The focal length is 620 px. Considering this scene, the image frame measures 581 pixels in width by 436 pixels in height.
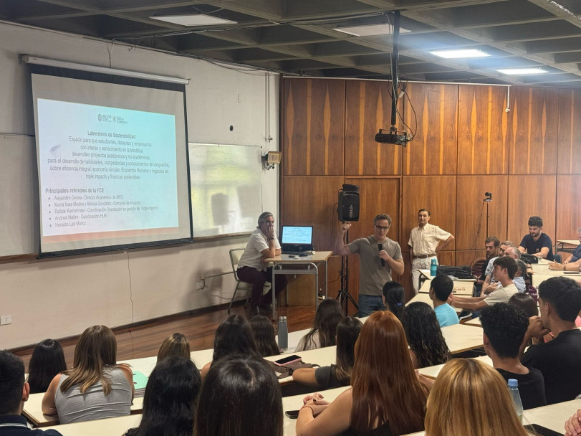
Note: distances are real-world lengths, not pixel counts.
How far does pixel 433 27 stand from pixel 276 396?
575cm

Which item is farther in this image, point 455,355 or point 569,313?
point 455,355

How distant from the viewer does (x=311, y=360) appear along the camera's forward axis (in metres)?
3.74

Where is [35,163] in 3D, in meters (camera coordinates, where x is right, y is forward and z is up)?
(-2.57, 6.21, 0.55)

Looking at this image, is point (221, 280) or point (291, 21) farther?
point (221, 280)

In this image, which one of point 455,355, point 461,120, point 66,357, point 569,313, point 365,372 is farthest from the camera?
point 461,120

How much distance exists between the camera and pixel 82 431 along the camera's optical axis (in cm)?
265

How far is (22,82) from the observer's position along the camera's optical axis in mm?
6148

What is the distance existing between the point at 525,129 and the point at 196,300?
20.2 feet

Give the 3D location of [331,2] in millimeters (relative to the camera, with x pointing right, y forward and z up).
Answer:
(385, 5820, 2032)

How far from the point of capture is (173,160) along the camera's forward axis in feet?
25.3

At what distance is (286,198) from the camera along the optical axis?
930 cm

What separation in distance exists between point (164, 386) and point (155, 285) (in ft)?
18.7

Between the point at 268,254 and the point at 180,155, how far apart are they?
1.67 metres

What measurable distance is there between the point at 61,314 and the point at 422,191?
5.73m

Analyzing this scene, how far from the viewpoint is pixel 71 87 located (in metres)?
6.55

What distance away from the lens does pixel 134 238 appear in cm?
727

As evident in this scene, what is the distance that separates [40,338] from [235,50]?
177 inches

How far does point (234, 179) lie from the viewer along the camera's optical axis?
28.5 feet

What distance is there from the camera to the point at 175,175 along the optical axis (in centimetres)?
777

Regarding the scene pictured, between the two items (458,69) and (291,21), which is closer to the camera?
(291,21)

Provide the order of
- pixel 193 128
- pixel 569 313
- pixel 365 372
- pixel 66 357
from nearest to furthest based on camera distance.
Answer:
pixel 365 372
pixel 569 313
pixel 66 357
pixel 193 128

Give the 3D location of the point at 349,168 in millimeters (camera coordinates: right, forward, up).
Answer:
(908, 9422, 750)
